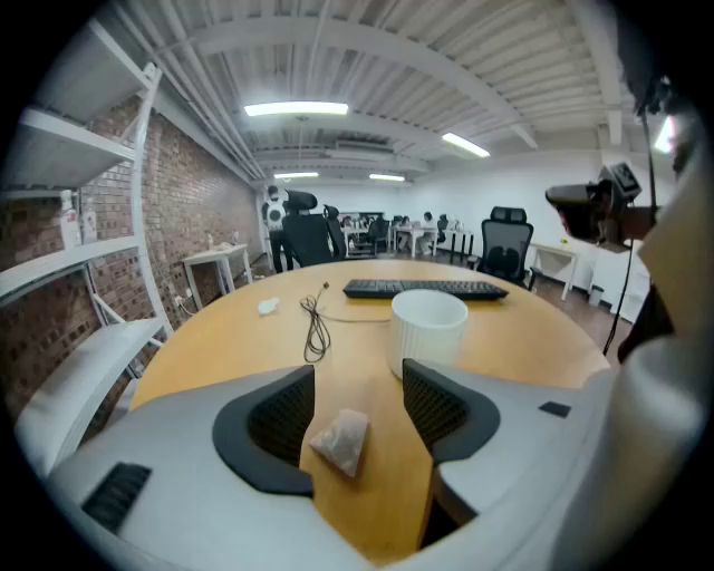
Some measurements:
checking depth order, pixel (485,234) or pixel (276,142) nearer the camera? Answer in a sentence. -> Measured from the camera, the closer of pixel (485,234) and pixel (276,142) is pixel (485,234).
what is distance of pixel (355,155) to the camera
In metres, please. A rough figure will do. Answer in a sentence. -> The z-distance from the camera to pixel (355,155) is 3.2 m.
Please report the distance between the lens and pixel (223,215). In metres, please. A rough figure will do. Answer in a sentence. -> Pixel (223,215) has a depth from the camera of 2.3 m.
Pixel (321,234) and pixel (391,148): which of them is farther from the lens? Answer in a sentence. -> When pixel (321,234) and pixel (391,148) are compared by camera distance, the farther is pixel (391,148).
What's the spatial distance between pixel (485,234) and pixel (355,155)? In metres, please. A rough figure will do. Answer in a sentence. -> In the real scene, pixel (485,234) and pixel (355,155) are separated by 3.3 m, point to point.
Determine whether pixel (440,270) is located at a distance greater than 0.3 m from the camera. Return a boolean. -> True
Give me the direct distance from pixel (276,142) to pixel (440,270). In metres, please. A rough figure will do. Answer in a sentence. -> The direct distance between pixel (276,142) and pixel (440,270) works out to 4.0 m.
